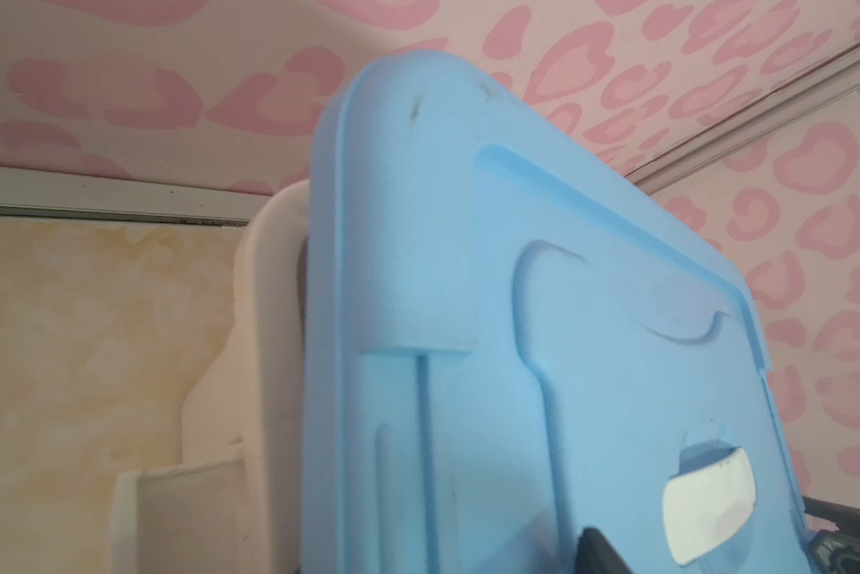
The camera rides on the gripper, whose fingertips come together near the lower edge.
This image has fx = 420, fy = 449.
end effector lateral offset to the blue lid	Right 2.1cm.
